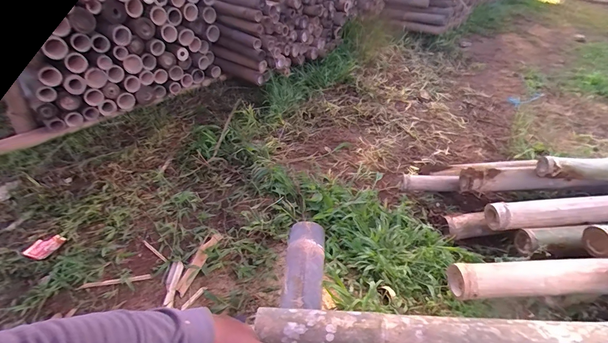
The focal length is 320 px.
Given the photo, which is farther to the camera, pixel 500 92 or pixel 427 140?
pixel 500 92

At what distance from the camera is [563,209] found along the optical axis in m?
0.909

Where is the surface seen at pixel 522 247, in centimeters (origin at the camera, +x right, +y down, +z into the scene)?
(64.3, 22.3, 93.3)

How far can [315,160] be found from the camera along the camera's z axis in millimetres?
1374

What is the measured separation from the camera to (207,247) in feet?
3.253

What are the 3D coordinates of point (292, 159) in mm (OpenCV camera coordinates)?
(-48, -50, 1372)

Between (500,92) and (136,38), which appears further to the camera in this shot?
(500,92)

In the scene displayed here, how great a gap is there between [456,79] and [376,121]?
1124mm

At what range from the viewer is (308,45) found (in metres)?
2.133

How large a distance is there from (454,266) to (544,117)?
5.544ft

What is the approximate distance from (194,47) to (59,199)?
3.539 ft

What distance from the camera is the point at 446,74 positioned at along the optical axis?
8.169 feet

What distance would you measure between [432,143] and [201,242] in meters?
1.194

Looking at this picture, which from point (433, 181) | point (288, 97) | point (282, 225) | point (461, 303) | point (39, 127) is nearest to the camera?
point (461, 303)

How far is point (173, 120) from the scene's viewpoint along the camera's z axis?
1.558m

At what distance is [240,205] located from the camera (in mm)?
1108

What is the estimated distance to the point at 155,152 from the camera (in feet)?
4.379

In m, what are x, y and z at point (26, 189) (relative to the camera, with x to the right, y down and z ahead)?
(-0.966, 0.063, 1.108)

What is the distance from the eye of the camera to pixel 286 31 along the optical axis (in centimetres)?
195.2

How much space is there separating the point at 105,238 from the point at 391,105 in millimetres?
1584

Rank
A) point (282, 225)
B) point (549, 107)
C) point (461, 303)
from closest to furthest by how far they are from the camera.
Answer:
point (461, 303) → point (282, 225) → point (549, 107)

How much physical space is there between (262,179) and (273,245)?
0.893 feet

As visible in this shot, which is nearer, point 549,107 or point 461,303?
point 461,303
